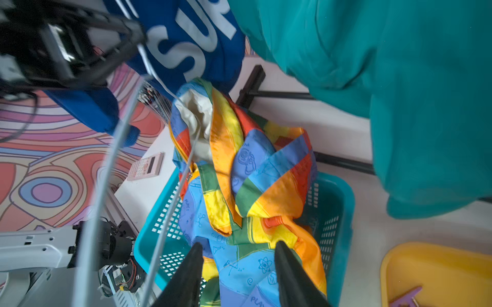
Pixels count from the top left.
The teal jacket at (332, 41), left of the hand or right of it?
right
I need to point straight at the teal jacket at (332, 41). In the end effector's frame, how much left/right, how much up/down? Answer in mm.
79 right, 102 up
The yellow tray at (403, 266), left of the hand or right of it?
right
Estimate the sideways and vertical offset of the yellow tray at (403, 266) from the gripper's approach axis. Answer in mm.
246 right, 168 down
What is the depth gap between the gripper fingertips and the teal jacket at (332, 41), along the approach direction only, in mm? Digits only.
109
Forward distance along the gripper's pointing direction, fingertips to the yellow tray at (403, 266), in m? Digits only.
0.098
